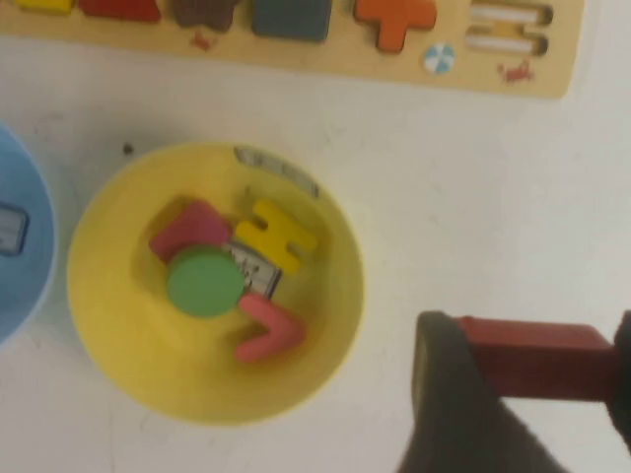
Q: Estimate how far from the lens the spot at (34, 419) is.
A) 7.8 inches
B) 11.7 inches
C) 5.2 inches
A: B) 11.7 inches
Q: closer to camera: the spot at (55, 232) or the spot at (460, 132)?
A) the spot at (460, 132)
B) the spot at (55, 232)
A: B) the spot at (55, 232)
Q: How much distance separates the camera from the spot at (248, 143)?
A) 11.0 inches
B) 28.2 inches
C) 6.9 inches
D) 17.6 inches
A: A) 11.0 inches
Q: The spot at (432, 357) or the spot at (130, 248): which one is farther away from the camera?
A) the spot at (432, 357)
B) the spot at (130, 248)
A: B) the spot at (130, 248)
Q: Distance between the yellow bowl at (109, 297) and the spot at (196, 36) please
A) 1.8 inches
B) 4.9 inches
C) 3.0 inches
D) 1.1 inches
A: B) 4.9 inches
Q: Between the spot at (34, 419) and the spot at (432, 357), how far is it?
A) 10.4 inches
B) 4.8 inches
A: A) 10.4 inches
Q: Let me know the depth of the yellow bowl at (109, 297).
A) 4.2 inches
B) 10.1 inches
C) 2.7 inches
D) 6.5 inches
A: B) 10.1 inches
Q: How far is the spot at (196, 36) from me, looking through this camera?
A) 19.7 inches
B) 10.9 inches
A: B) 10.9 inches
